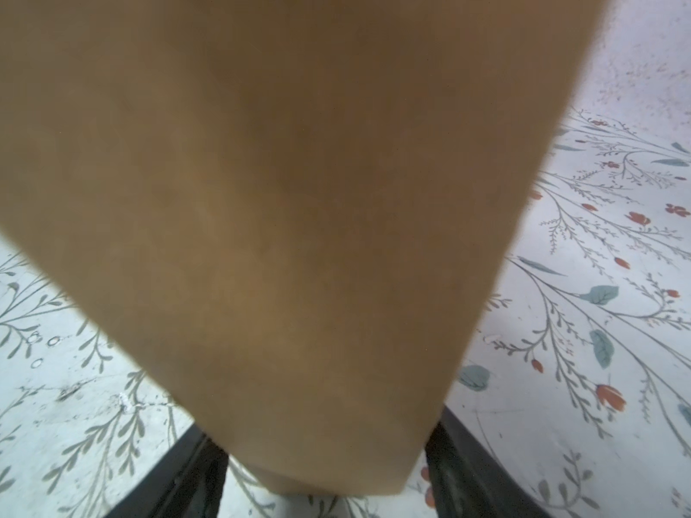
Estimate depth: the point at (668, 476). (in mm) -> 127 millimeters
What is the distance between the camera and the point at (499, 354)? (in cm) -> 15.9 centimeters
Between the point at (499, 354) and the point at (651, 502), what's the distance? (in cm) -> 6.7 centimeters
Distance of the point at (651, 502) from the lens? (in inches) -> 4.8 inches
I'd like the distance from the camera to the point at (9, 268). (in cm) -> 18.1 centimeters
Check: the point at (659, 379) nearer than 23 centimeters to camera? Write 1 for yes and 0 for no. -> 1
